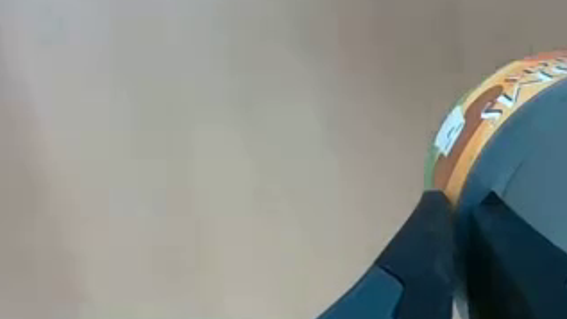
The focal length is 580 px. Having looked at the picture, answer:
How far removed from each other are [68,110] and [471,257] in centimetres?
15.1

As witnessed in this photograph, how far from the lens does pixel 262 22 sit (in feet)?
0.595

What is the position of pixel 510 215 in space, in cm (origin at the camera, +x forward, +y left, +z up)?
(8.8, -3.6, -0.9)

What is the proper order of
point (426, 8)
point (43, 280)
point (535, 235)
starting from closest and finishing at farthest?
point (535, 235), point (426, 8), point (43, 280)

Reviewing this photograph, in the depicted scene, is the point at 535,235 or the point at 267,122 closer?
the point at 535,235

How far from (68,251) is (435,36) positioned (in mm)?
144

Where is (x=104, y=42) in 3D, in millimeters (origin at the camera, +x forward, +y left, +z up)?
(190, 54, 36)

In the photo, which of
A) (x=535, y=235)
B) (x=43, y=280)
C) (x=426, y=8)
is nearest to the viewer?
(x=535, y=235)

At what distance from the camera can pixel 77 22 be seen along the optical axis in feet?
0.620

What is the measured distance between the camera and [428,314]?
0.061 m

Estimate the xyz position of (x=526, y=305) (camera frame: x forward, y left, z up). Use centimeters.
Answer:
(6.3, -2.7, -1.7)

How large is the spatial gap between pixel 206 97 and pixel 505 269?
13.6cm

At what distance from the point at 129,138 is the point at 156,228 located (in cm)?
3.2

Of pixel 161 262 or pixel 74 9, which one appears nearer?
pixel 74 9

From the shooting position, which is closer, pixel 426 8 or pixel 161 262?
pixel 426 8

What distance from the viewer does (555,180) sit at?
0.355 feet

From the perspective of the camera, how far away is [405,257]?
75 millimetres

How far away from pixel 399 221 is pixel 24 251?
12.8 cm

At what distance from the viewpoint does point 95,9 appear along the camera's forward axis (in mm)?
187

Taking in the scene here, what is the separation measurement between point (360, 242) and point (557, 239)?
0.097 meters

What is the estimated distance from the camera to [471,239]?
8.7 cm

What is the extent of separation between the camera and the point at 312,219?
203mm

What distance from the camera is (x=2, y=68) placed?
0.197 metres
